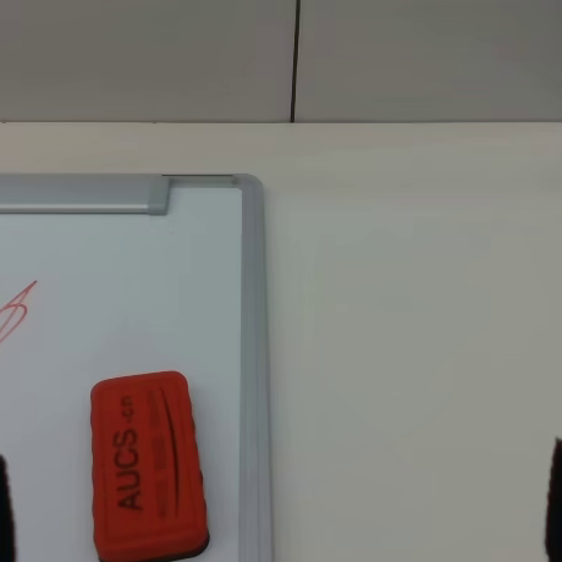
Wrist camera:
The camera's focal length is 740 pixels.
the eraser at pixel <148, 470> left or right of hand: left
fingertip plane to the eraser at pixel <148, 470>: 21.7 cm
